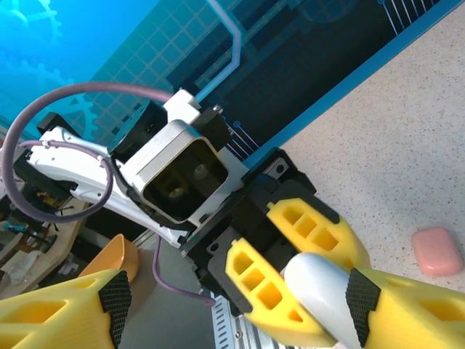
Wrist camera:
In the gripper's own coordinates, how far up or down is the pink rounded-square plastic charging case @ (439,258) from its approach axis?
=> Down by 15.8cm
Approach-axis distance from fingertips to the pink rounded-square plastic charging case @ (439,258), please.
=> 18.6cm
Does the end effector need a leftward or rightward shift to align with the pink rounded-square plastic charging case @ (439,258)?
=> Right
